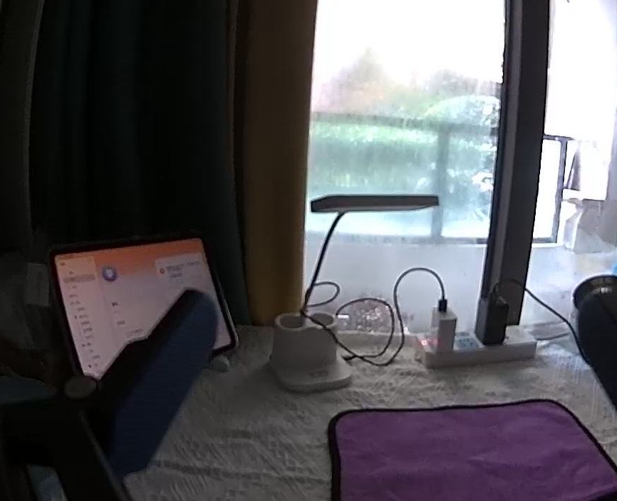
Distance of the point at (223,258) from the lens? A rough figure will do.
Approx. 0.65 meters.
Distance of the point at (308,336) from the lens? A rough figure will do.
Approx. 0.59 meters.
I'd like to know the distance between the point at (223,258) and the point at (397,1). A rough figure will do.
Approx. 0.53 meters.
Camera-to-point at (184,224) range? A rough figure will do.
Approx. 0.64 meters.
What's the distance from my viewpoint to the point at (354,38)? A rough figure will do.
Approx. 0.69 meters.
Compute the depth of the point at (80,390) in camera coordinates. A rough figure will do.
Approx. 0.08 meters.
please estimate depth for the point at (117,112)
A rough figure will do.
Approx. 0.57 meters.
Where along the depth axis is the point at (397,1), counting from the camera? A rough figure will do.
Approx. 0.67 meters.
